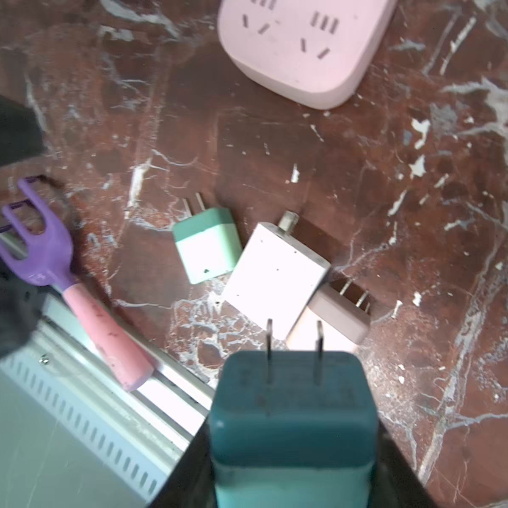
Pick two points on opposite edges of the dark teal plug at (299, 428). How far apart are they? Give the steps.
True size ~ 3.9 cm
Endpoints: (209, 428), (377, 428)
Apparent size = 377 - 209 = 168 px
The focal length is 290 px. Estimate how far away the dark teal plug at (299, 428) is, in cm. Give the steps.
Distance from the camera = focal length * true size / apparent size = 290 * 3.9 / 168 = 6.7 cm
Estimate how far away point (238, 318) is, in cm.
23.4
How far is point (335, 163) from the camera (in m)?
0.202
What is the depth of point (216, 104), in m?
0.223
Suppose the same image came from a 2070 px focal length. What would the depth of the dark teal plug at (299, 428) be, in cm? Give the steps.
Distance from the camera = focal length * true size / apparent size = 2070 * 3.9 / 168 = 48.1 cm
